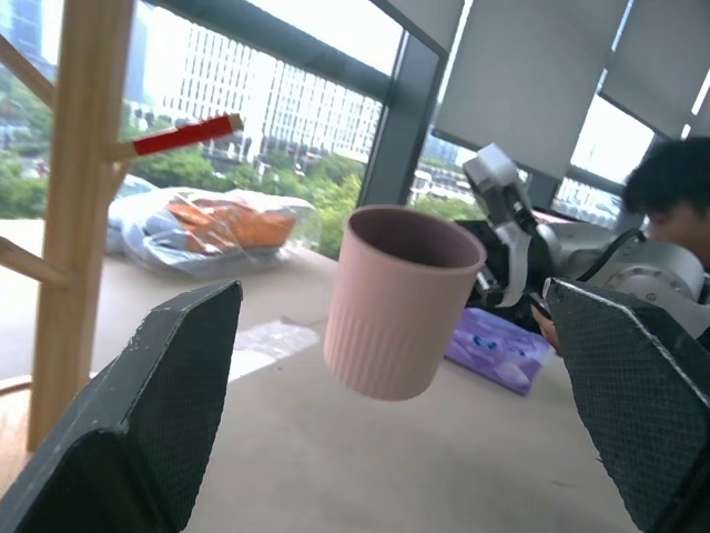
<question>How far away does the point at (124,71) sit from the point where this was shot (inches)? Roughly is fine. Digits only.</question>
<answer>8</answer>
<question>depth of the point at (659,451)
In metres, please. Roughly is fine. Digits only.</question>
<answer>0.06</answer>
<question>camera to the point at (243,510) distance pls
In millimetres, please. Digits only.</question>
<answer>241</answer>
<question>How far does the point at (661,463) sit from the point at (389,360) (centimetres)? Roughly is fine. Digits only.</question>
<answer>19</answer>
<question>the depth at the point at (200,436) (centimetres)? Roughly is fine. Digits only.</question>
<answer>7</answer>
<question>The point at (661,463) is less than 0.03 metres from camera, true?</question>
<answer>No.</answer>
